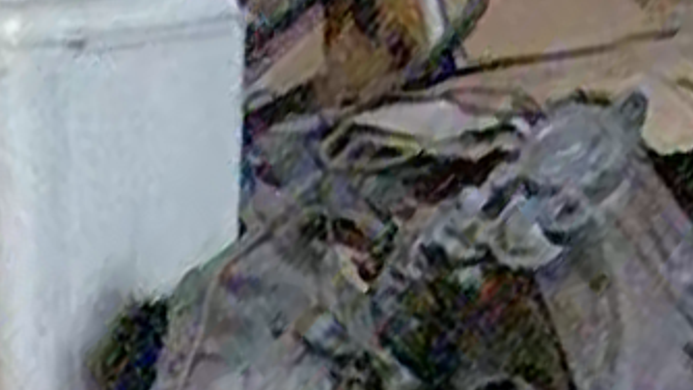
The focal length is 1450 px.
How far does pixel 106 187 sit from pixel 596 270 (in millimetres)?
540

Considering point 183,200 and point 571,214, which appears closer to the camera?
point 571,214

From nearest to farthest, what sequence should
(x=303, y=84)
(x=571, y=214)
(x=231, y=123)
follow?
(x=571, y=214) < (x=231, y=123) < (x=303, y=84)

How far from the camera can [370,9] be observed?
5.361 feet

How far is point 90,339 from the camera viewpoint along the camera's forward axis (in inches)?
58.23

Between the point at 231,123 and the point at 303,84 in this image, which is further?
the point at 303,84

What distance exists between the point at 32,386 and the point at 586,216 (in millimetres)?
642

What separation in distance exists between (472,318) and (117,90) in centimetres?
45.5

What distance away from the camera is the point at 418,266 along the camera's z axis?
1232 mm

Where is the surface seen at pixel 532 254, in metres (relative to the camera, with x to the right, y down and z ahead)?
(0.145, 0.046, 1.121)

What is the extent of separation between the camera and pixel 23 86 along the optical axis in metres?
1.380

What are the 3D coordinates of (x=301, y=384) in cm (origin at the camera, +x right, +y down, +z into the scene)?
(-4.3, 18.3, 139.3)

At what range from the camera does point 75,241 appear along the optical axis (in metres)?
1.445

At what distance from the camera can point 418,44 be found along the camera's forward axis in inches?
62.60

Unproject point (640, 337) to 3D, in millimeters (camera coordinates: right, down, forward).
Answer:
(234, 113, 1137)

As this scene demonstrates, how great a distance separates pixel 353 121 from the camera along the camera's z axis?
160.7 centimetres

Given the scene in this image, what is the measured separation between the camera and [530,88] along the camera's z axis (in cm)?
144.2

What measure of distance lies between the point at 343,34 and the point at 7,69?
0.423 meters

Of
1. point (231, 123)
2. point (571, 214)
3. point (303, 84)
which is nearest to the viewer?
point (571, 214)

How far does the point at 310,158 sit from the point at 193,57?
0.573ft

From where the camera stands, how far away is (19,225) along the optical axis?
56.16 inches

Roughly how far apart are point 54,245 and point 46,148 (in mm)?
99
